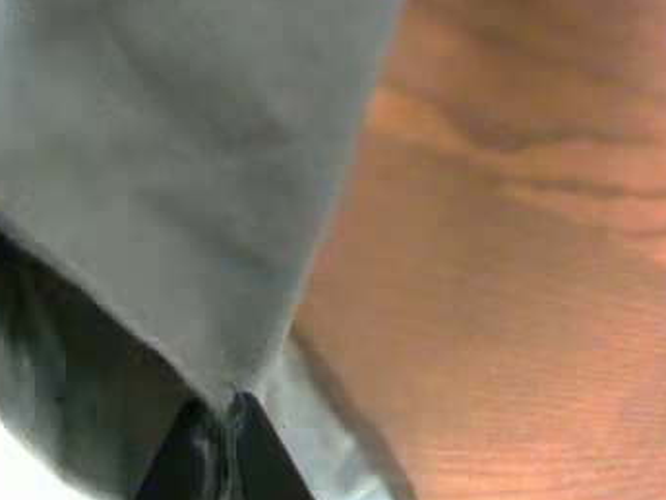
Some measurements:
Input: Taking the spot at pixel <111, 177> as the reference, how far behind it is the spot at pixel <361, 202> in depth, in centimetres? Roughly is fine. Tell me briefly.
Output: by 5 cm
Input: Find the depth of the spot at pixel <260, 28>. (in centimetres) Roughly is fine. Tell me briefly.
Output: Maybe 21 cm.
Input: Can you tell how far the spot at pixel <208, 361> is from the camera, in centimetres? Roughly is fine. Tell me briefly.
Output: Around 25 cm.
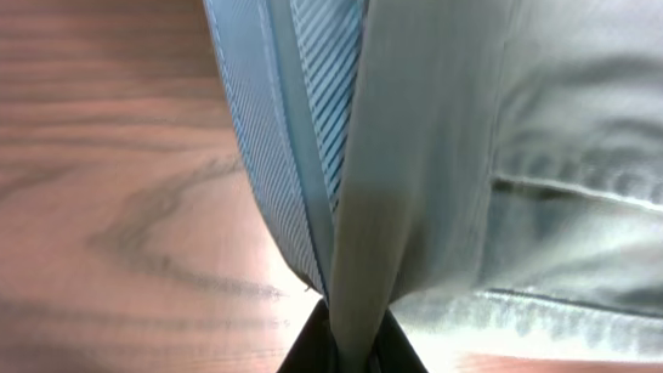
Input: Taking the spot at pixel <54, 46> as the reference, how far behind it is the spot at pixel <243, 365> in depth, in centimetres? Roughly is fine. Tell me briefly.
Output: by 5 cm
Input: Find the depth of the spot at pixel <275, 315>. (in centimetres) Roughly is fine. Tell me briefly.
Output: Maybe 18 cm.
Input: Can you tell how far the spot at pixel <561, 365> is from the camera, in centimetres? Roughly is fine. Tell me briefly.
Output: Around 20 cm.
